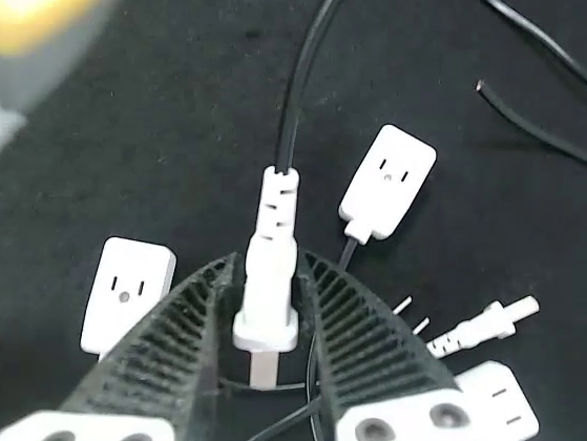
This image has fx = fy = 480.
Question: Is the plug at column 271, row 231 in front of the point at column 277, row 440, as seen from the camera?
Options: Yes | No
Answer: Yes

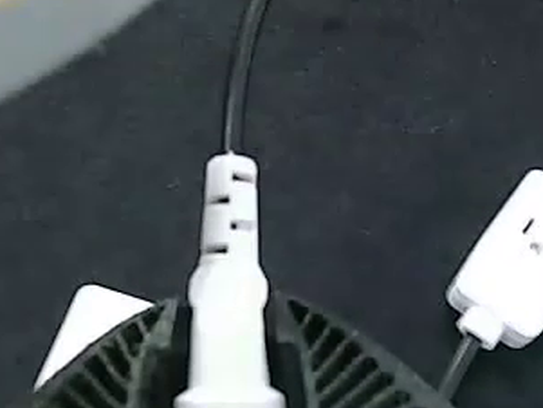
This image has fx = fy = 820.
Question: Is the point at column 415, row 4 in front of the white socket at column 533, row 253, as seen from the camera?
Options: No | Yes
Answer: No

